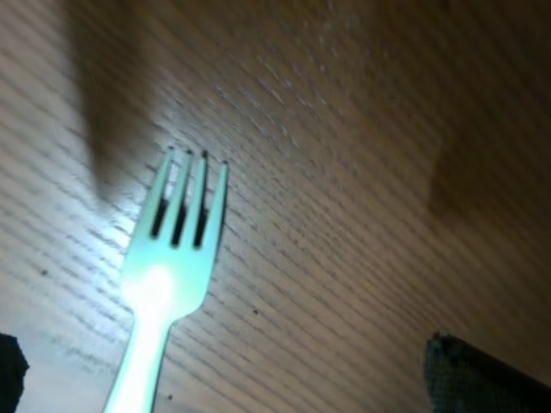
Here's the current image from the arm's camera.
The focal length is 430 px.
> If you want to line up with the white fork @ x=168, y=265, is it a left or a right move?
left
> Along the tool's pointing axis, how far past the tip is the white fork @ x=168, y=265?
approx. 33 mm
